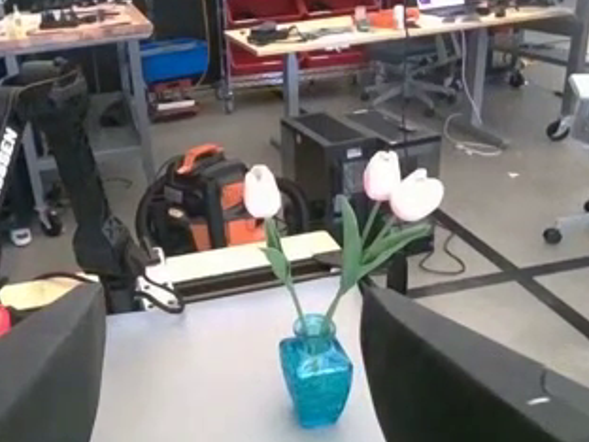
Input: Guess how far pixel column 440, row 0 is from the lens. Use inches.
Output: 147.5 inches
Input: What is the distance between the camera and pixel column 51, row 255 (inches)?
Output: 106.0 inches
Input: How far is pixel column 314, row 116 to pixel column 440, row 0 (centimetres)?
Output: 144.1 centimetres
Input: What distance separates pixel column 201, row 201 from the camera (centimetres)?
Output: 209.1 centimetres
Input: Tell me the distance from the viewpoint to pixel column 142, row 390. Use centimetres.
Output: 76.1 centimetres
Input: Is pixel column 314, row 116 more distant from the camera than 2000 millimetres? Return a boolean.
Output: True
